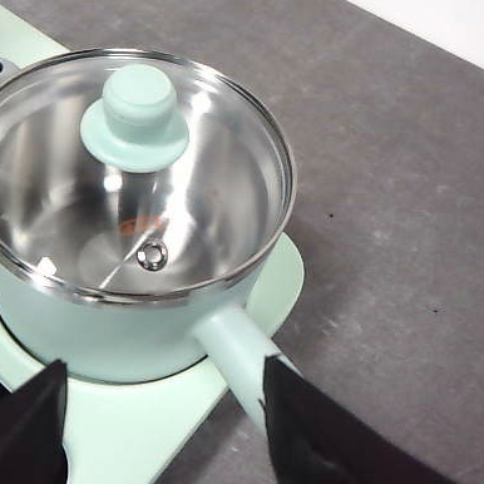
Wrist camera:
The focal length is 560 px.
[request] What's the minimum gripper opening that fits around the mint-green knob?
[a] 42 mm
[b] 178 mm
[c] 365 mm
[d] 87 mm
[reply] [a]
